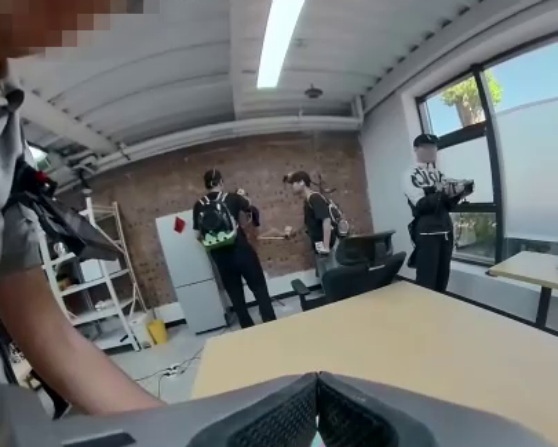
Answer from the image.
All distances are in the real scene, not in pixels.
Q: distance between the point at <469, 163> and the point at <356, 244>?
roughly 2.01 meters

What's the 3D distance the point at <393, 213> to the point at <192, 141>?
roughly 2.77 meters

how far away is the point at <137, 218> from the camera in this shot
roughly 2.55 meters

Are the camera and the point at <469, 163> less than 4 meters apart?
yep

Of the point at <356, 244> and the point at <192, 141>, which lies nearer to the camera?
the point at <356, 244>

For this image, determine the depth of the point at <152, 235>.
roughly 2.59 meters

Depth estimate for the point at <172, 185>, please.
roughly 2.65 meters

